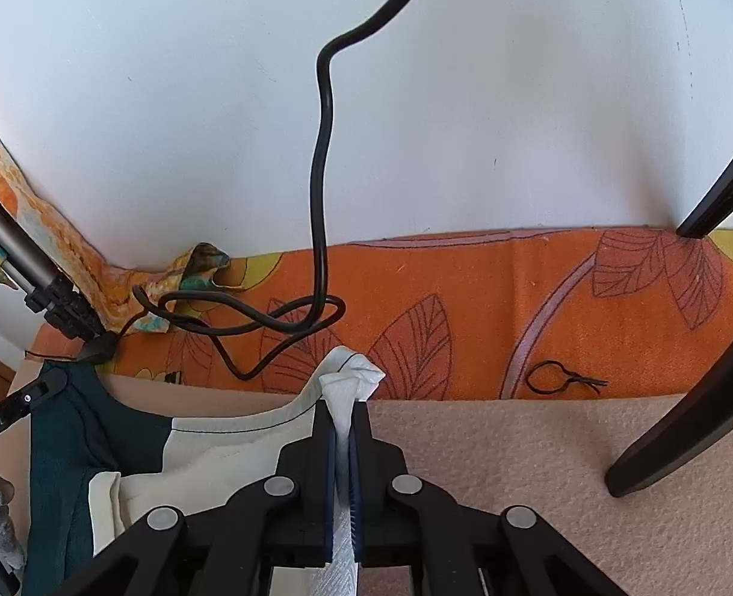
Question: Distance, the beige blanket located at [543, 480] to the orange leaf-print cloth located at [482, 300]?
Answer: About 8.5 cm apart.

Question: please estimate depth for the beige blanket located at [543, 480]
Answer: Estimated at 10.9 cm.

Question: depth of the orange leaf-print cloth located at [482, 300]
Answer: 16.6 cm, roughly.

